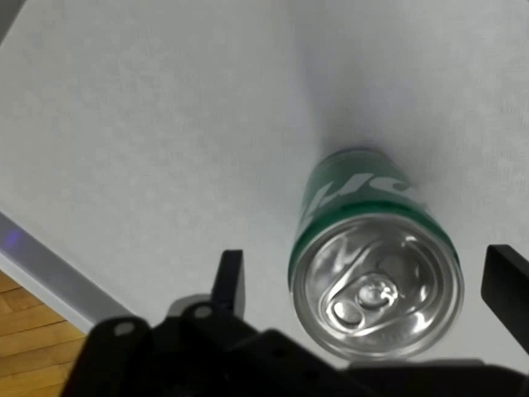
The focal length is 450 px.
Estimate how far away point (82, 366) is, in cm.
9.3
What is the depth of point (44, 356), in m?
1.200
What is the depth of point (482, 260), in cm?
24.3
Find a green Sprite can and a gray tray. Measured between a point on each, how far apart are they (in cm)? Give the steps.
Green Sprite can: at (375, 280), depth ~ 14.0 cm
Gray tray: at (120, 126), depth ~ 24.0 cm
Gap across the image ~ 13.5 cm
Depth gap = 24.0 - 14.0 = 10.0 cm
Total distance = sqrt(gap across the image**2 + depth gap**2) = sqrt(13.5**2 + 10.0**2) = 16.8 cm
